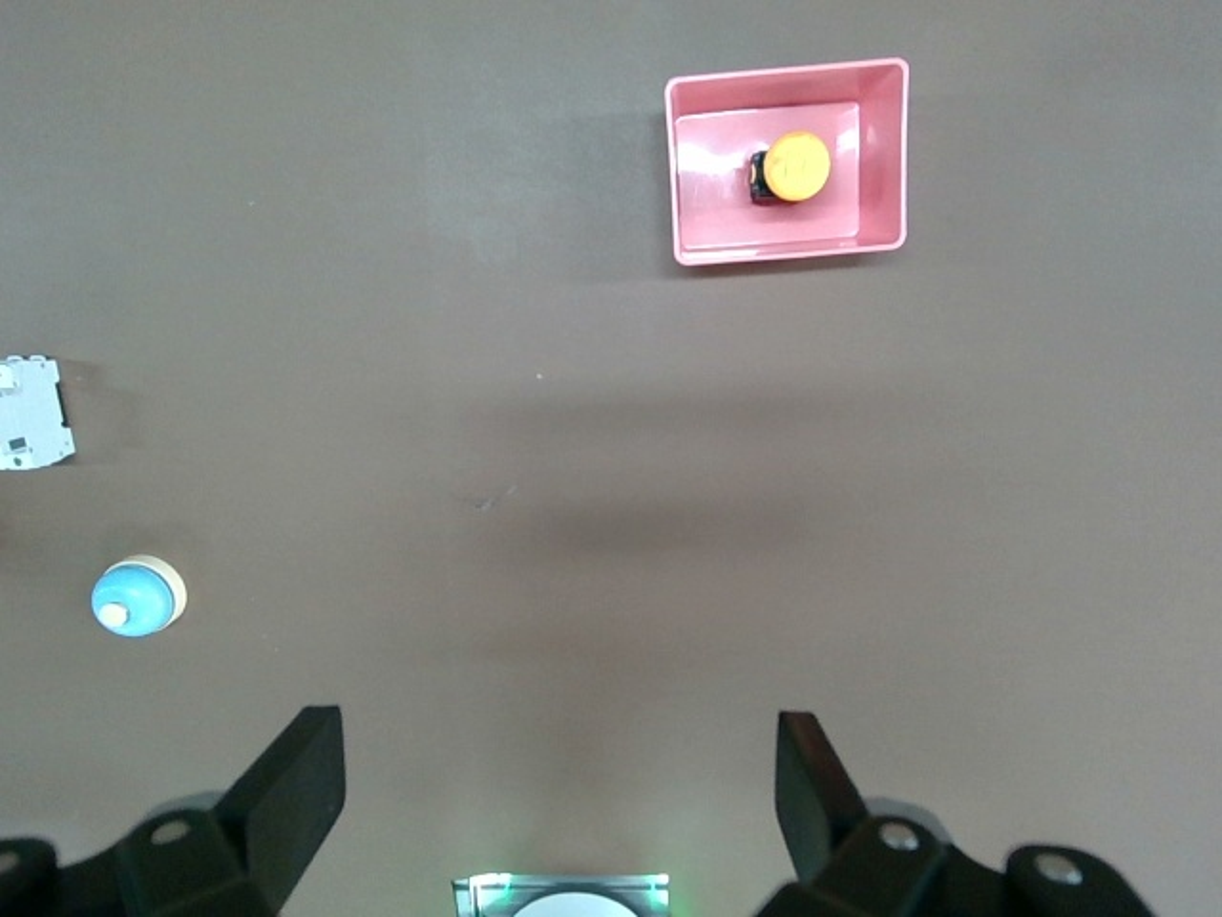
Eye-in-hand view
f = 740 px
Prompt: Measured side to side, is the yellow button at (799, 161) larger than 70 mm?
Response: no

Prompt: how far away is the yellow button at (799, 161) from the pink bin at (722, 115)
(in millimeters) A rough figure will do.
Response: 97 mm

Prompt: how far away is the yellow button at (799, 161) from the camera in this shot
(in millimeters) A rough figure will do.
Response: 437 mm

